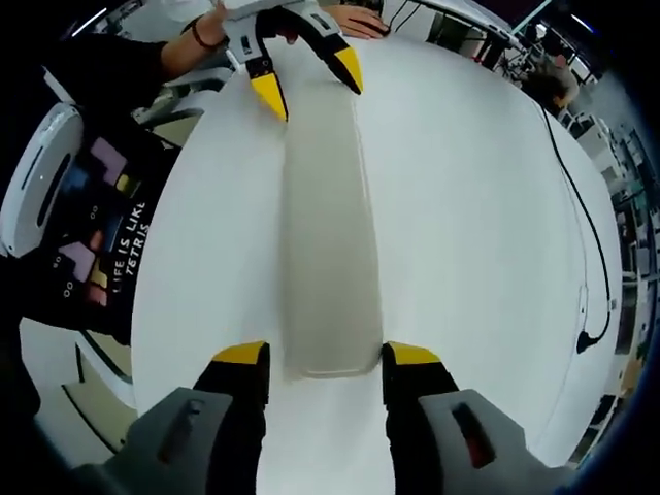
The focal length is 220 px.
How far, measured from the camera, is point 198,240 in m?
0.155

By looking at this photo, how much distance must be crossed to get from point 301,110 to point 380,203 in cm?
10.7

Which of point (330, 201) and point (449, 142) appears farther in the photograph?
point (449, 142)

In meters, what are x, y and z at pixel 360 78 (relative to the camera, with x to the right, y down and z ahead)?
(0.031, -0.156, 0.156)

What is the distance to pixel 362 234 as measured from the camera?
0.122 metres

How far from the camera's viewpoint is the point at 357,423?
0.125 m

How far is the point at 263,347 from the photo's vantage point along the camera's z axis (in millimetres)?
98

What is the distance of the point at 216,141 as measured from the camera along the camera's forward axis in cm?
17.8

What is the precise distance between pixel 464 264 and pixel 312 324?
13.1 cm

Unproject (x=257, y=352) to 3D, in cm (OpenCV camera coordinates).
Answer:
(-3.3, 5.0, 9.1)

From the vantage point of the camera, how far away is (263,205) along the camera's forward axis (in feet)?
0.532

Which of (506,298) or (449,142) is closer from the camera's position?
(506,298)

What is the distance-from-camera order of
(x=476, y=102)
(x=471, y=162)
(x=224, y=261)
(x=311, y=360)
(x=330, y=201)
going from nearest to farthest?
(x=311, y=360) < (x=330, y=201) < (x=224, y=261) < (x=471, y=162) < (x=476, y=102)

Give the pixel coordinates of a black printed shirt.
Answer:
(103, 248)

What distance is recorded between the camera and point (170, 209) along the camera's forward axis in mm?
162

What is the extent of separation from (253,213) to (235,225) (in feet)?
0.054

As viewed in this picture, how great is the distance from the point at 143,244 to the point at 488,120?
0.486m

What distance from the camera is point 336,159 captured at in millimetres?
135
